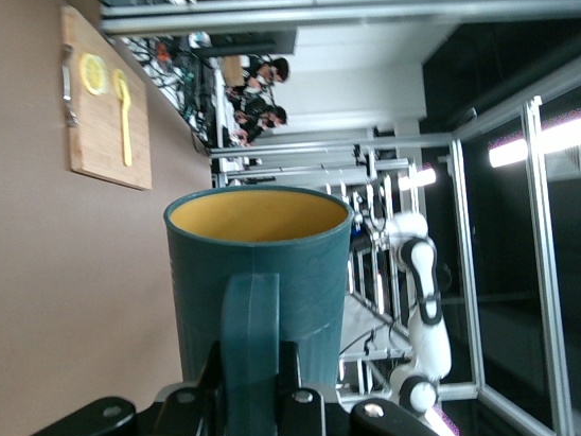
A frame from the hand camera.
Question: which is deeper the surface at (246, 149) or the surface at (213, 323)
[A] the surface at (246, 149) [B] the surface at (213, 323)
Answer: A

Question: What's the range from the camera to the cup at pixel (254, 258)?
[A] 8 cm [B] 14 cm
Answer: B

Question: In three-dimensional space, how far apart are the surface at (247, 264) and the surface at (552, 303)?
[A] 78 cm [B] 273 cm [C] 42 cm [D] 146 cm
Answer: D

